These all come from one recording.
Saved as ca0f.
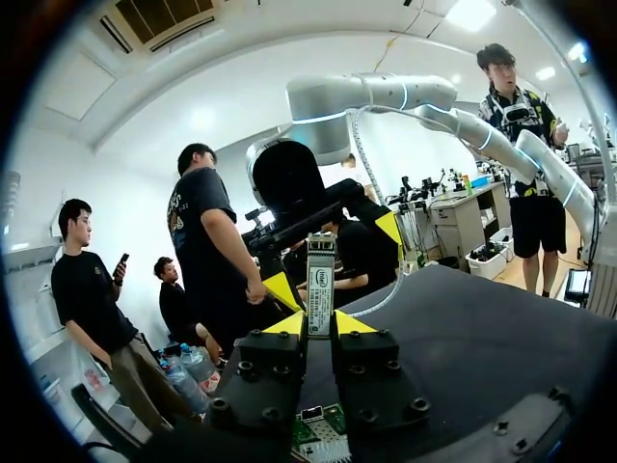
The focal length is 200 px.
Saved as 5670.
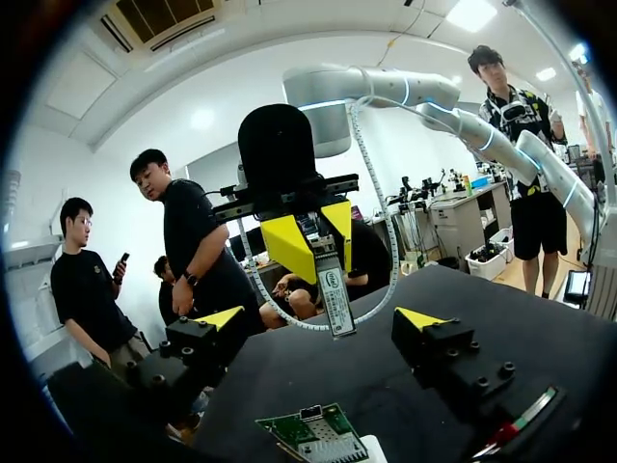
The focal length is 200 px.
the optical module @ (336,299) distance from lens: 103 millimetres.
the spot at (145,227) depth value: 1791 millimetres.
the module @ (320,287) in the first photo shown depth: 99 millimetres.
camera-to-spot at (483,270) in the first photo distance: 1298 millimetres.
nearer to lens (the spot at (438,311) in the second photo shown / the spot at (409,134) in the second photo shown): The spot at (438,311) in the second photo shown.
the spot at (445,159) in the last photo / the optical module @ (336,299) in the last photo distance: 3526 millimetres.
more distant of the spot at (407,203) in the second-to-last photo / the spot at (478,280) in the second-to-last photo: The spot at (407,203) in the second-to-last photo.
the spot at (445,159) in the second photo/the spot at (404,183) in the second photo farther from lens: The spot at (445,159) in the second photo.
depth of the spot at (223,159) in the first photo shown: 2648 millimetres.
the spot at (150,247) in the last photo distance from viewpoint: 1801 millimetres.
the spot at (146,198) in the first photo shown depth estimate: 1975 millimetres.
